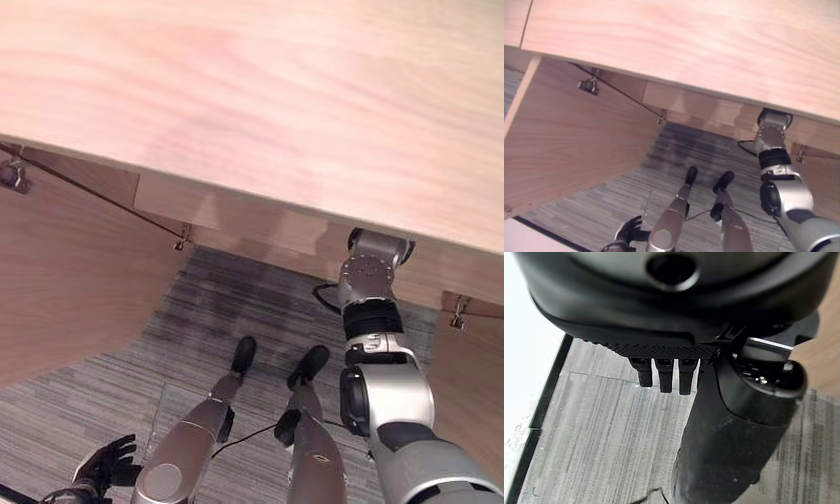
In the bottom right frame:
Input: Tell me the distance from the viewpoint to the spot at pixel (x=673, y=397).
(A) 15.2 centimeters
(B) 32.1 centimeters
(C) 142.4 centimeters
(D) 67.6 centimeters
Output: (D) 67.6 centimeters
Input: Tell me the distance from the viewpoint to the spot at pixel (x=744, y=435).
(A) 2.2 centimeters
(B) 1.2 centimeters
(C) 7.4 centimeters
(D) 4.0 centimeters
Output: (C) 7.4 centimeters
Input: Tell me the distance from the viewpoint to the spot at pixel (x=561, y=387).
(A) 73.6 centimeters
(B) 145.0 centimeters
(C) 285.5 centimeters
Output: (A) 73.6 centimeters
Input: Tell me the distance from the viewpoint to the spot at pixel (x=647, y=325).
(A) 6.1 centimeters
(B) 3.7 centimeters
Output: (A) 6.1 centimeters
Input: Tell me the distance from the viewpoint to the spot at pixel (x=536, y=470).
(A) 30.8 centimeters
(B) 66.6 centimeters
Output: (B) 66.6 centimeters
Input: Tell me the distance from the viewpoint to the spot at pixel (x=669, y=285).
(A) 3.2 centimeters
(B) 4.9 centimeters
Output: (B) 4.9 centimeters
